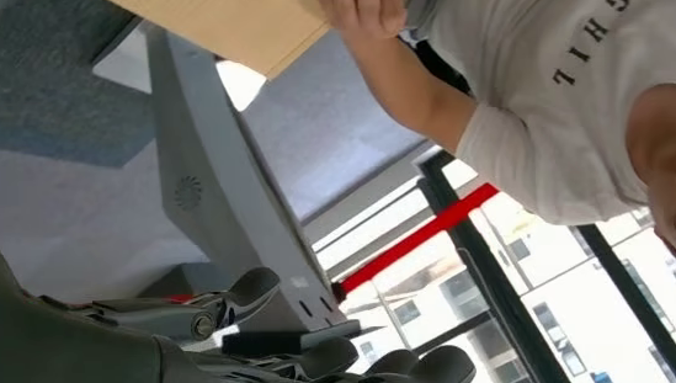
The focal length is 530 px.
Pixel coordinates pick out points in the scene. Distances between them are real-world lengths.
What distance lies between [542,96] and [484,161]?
0.414 feet

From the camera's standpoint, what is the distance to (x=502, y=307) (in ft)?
11.19

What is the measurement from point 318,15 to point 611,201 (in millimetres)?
487

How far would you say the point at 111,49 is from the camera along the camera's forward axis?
149.7cm

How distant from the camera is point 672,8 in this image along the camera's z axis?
0.73 m

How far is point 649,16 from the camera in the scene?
29.20 inches

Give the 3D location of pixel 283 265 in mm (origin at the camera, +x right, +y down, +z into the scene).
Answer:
(-135, 185, 1309)

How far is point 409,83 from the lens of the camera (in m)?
0.75

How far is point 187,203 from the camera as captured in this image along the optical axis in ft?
4.47

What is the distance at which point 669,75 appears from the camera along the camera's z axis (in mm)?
717

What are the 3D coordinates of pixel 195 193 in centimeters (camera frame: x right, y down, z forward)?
(-36.7, 0.8, 135.5)

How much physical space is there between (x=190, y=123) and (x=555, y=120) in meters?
0.94

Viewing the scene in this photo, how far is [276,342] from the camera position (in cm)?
115.8

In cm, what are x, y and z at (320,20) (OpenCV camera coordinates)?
(-2.1, -19.9, 63.5)

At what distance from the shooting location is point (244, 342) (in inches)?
47.59
